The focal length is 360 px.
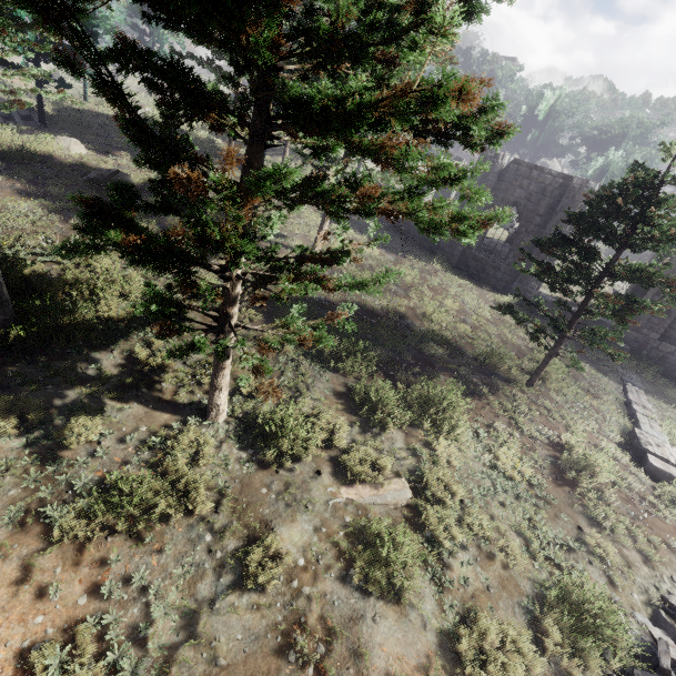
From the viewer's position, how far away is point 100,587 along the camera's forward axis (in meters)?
4.76

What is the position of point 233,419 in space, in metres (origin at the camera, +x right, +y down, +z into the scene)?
(-2.24, 1.74, 7.58)

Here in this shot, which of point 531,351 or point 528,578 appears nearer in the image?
point 528,578

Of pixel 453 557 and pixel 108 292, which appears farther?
pixel 108 292

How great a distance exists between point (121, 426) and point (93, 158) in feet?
58.4

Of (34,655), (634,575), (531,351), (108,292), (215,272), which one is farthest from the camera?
(531,351)

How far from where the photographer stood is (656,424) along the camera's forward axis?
13.2 m

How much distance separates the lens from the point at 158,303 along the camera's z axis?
15.4 feet

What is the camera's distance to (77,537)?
511cm

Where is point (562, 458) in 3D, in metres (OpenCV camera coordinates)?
(6.26, 3.39, 9.91)

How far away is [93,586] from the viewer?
15.6ft

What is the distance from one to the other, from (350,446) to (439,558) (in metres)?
2.69

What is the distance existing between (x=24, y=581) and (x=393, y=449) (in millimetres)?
6456

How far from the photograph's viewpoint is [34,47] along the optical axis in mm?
12210

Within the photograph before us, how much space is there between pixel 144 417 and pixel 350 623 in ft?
16.8

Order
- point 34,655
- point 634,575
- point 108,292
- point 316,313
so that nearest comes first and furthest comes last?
point 34,655 → point 634,575 → point 108,292 → point 316,313

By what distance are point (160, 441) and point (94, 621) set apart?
2.79m

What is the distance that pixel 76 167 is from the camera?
16.5 meters

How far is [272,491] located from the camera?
6.47m

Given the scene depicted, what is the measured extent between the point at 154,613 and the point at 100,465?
8.40 ft

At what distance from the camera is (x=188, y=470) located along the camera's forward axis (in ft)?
20.4

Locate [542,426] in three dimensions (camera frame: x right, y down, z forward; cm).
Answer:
(633, 276, 1101)

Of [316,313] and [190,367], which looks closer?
[190,367]
